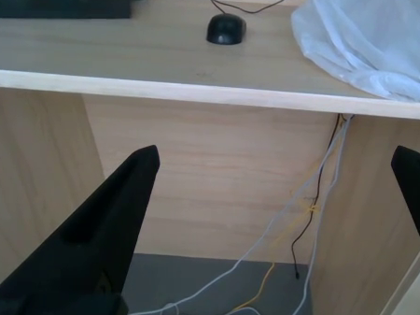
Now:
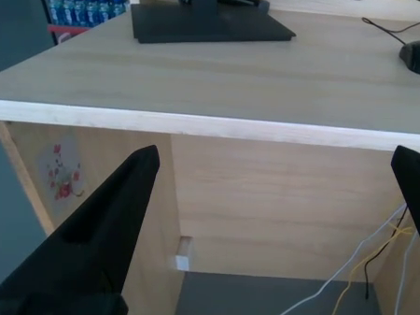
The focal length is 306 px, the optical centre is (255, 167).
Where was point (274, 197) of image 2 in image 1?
[194, 177]
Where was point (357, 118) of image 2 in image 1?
[88, 70]
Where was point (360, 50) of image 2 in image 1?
[180, 26]
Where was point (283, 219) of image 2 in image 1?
[207, 199]
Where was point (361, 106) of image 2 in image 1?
[107, 63]
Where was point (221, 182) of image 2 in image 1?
hidden
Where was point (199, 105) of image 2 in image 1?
out of view
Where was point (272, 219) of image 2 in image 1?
[196, 199]
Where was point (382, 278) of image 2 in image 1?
[310, 259]
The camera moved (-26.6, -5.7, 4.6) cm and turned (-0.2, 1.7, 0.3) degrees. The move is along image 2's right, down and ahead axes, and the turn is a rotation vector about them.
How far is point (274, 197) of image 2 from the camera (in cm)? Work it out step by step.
Same point in image 1: (194, 177)
Lens distortion: small
Corrected for the turn = (194, 177) rotated by (0.2, -1.7, -0.3) degrees = (185, 176)
Shift in x = 185 - 274 = -89 px
Pixels from centre = 185 - 255 = -70 px
Depth = (focal length * move right - pixels from centre * move ahead) / shift = (306 * (-26.6) - (-70) * 4.6) / (-89) = (-8139.6 - (-322)) / (-89) = -7817.6 / (-89) = 87.8 cm
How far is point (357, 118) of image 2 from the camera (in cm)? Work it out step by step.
Same point in image 1: (88, 70)
Lens distortion: small
Corrected for the turn = (88, 70) rotated by (0.2, -1.7, -0.3) degrees = (75, 68)
Shift in x = 75 - 357 = -282 px
Pixels from centre = 75 - 255 = -180 px
Depth = (focal length * move right - pixels from centre * move ahead) / shift = (306 * (-26.6) - (-180) * 4.6) / (-282) = (-8139.6 - (-828)) / (-282) = -7311.6 / (-282) = 25.9 cm
